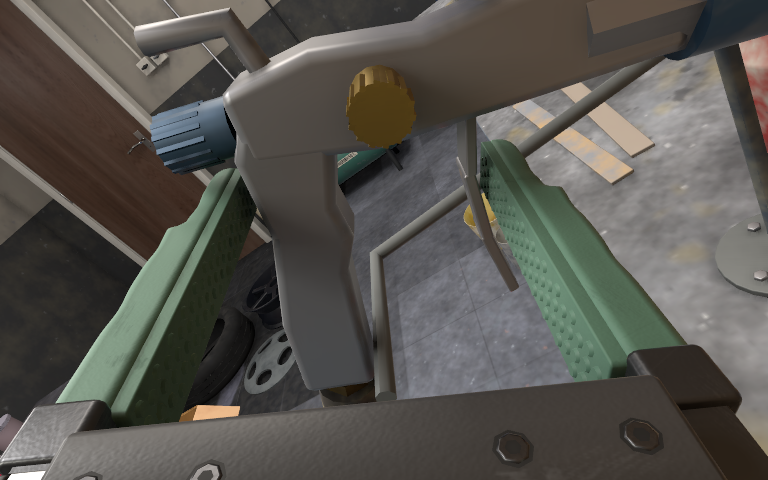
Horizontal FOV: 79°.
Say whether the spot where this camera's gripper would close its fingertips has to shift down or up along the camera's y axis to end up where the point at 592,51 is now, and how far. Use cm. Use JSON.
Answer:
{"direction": "up", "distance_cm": 2.7}

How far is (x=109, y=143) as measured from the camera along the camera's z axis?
2911 millimetres

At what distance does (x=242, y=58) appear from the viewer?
13.0 centimetres

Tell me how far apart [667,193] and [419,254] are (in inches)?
66.75

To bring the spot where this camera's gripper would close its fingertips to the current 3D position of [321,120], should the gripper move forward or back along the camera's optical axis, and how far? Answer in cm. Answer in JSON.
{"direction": "back", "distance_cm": 3.4}

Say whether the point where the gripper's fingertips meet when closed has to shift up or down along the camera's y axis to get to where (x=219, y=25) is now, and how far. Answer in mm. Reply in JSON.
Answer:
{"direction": "up", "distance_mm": 34}

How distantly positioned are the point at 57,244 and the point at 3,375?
40.94 inches

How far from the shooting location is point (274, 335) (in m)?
2.315

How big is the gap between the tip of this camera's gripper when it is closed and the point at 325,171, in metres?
0.027

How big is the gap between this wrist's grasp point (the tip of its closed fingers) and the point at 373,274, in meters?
0.072

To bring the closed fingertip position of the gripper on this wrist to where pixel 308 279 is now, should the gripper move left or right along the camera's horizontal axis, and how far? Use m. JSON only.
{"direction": "left", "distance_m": 0.020}

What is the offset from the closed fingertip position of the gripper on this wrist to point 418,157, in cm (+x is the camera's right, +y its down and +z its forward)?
(21.2, -46.8, 262.9)

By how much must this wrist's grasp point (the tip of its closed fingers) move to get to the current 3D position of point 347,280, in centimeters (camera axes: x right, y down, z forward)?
(-0.6, 3.7, -0.1)

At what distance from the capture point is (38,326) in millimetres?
2910

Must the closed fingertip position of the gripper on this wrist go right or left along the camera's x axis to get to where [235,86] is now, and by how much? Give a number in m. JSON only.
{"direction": "left", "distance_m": 0.034}

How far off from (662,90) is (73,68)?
310.3 cm

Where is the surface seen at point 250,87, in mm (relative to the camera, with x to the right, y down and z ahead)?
(-36, -41, 127)

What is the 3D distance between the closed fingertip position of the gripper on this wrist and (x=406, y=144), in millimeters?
2950

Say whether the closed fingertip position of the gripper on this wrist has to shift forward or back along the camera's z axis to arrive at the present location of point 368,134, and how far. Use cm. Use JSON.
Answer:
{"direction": "back", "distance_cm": 5.1}

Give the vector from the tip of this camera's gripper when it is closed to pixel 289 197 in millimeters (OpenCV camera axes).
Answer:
(-23, 9, -21)
